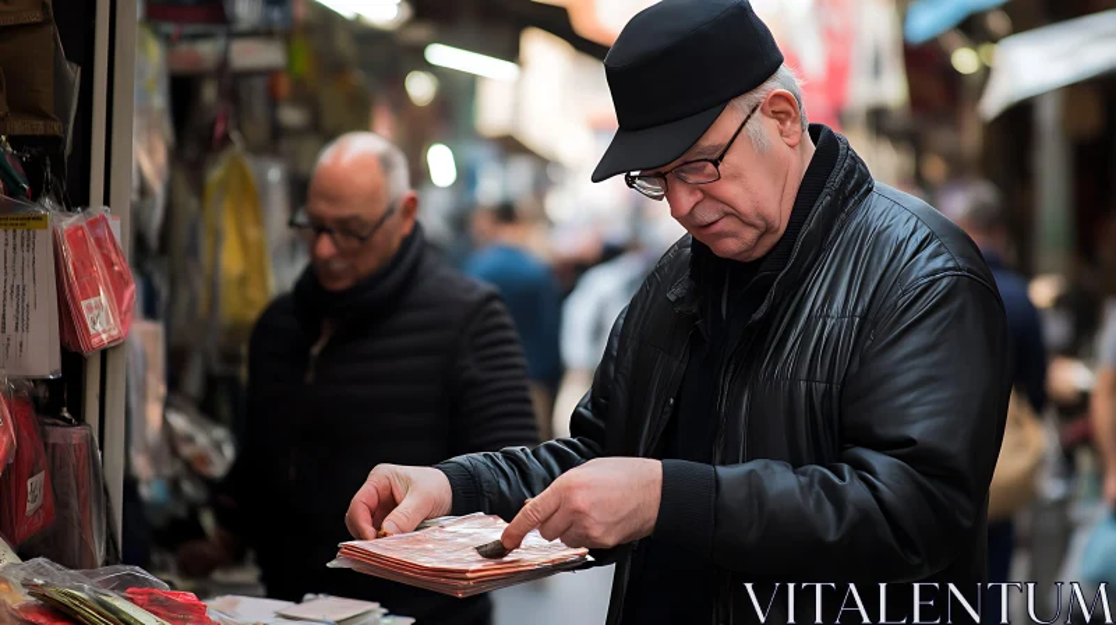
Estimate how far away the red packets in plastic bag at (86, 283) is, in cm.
271.3
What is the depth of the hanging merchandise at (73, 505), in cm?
277.1
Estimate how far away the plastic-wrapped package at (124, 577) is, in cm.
269.3
